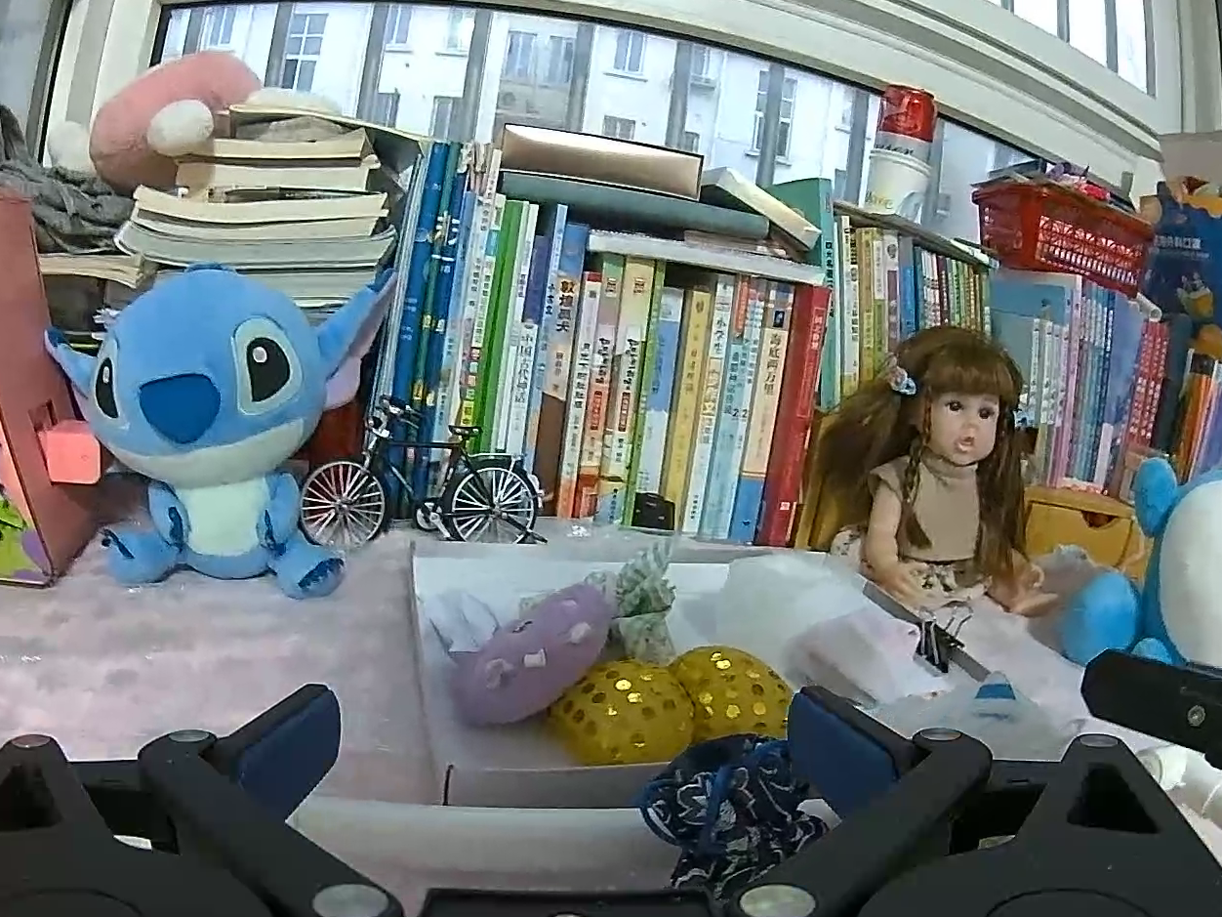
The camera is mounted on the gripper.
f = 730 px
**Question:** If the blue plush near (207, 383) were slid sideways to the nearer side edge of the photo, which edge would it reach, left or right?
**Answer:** Left

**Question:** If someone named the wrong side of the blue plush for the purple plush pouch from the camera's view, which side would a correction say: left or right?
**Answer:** Right

